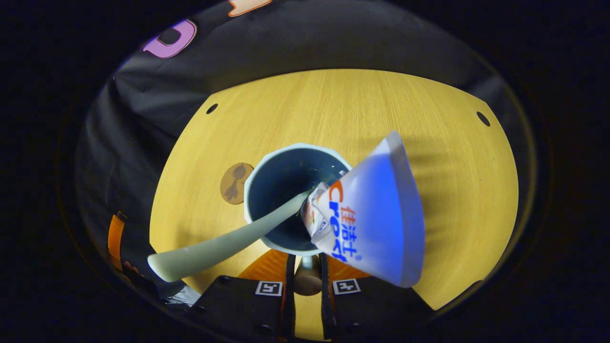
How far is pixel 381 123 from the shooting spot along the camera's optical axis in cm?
22.6

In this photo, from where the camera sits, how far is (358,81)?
0.948ft

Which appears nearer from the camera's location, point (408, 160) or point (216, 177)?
point (408, 160)

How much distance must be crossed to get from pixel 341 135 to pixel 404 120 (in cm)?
12.5

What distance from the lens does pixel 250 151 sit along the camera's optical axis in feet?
0.908

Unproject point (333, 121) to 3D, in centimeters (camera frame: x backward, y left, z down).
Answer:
(-25.3, -4.9, -10.7)

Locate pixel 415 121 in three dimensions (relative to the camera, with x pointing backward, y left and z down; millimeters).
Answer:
(-208, -198, -110)

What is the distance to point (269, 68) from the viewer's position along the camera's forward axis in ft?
1.187

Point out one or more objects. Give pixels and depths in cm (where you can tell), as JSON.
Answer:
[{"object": "pale toothbrush", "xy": [214, 247], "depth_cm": 5.8}, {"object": "pale cup", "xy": [251, 209]}, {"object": "round brown coaster", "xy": [235, 176], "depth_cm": 25.7}, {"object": "wooden table", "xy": [333, 109], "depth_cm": 26.5}]

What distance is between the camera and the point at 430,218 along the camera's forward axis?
0.481 feet

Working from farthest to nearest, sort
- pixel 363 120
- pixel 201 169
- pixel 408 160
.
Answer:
pixel 201 169, pixel 363 120, pixel 408 160

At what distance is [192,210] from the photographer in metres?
0.263

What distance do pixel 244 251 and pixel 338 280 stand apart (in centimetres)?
18.9

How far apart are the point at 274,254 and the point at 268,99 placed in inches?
15.14

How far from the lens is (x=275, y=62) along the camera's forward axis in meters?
0.333

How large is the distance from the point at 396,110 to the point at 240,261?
0.405 m

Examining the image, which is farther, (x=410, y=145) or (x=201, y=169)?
(x=201, y=169)

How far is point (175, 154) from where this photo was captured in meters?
0.399
